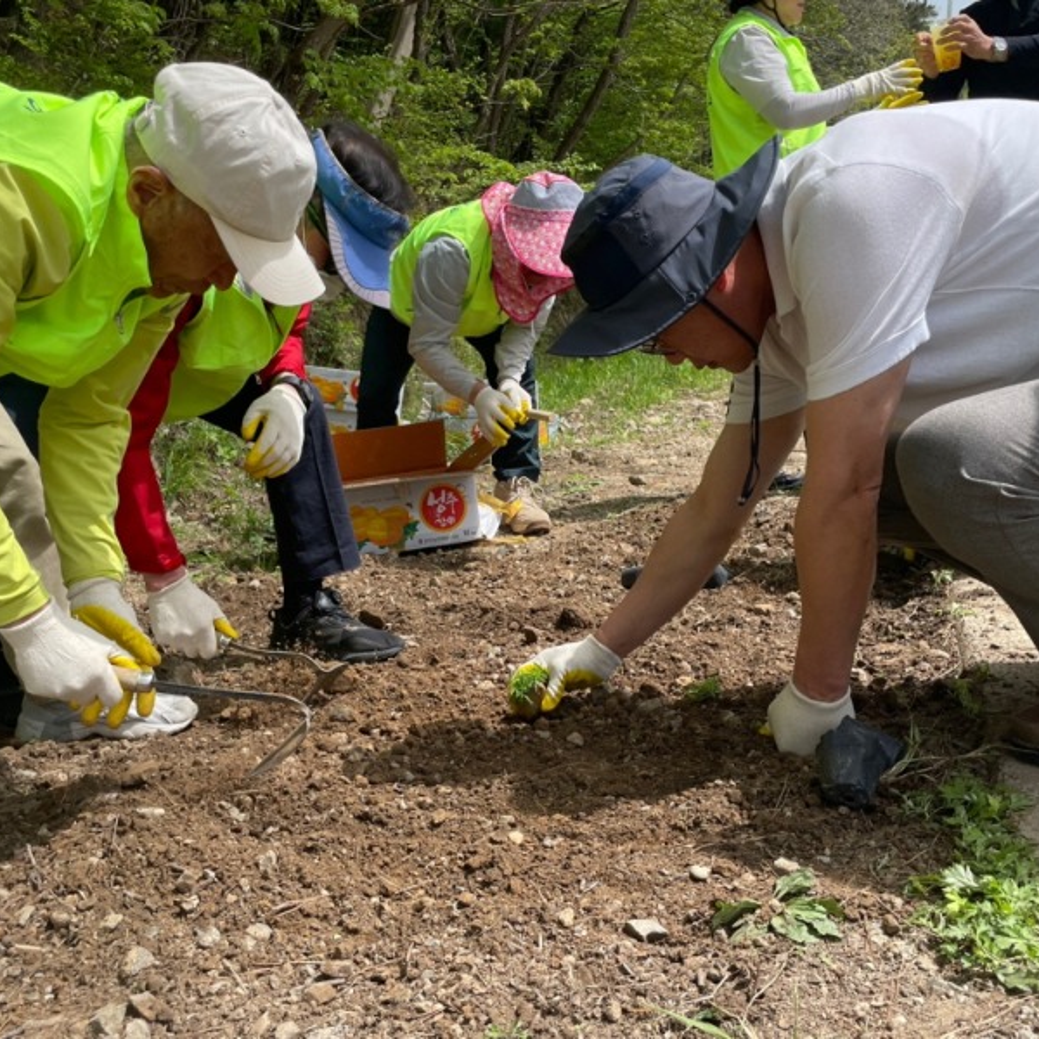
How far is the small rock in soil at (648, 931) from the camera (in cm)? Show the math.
Endpoints: (623, 931), (668, 931)
Real span ≈ 6.6 cm
Span in the image = 668 - 623 = 45 px
Focal length ≈ 1200 px
Distance from the camera = focal length * real span / span in the image = 1200 * 6.6 / 45 = 176.0 cm
